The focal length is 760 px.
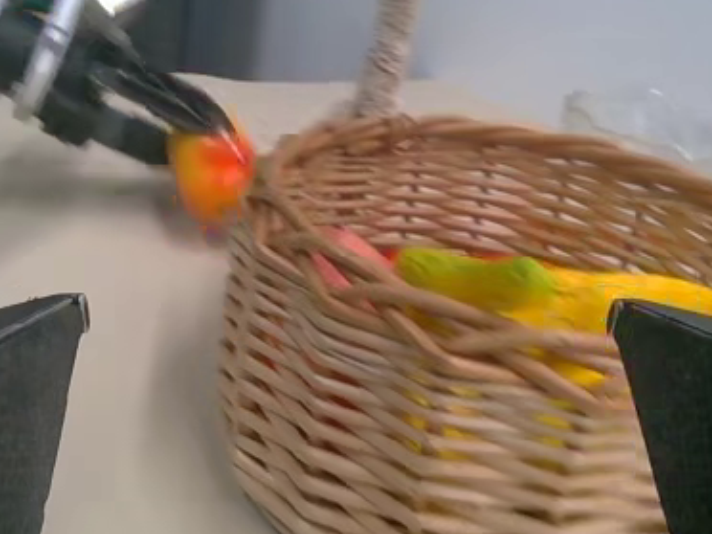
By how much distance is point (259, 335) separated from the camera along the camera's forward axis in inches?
8.76

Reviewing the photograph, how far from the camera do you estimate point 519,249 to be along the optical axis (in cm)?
36.4

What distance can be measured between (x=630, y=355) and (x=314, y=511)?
5.47 inches

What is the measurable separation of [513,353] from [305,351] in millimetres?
56

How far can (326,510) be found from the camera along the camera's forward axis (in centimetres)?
21.5

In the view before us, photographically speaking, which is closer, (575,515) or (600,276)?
(575,515)

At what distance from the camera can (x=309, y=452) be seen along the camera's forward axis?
210 mm

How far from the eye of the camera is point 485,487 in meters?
0.19

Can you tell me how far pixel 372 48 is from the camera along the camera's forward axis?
315 millimetres

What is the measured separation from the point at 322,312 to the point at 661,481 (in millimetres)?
114

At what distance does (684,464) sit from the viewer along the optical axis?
85 millimetres

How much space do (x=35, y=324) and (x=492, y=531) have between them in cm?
14.6

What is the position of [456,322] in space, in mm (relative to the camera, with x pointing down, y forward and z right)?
(13, 180, 23)

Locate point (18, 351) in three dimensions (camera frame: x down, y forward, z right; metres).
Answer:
(0.009, 0.075, -0.035)

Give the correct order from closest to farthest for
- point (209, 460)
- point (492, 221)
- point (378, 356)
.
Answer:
point (378, 356) < point (209, 460) < point (492, 221)

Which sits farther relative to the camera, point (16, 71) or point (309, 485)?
point (16, 71)

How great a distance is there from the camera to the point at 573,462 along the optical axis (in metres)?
0.18

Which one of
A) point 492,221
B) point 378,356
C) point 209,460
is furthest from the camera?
point 492,221

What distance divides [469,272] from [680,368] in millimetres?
118

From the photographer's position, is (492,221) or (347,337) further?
(492,221)

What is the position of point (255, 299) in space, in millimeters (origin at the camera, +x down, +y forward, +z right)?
(10, 221, -30)

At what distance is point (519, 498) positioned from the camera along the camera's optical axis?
189 millimetres

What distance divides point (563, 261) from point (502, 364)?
0.19m
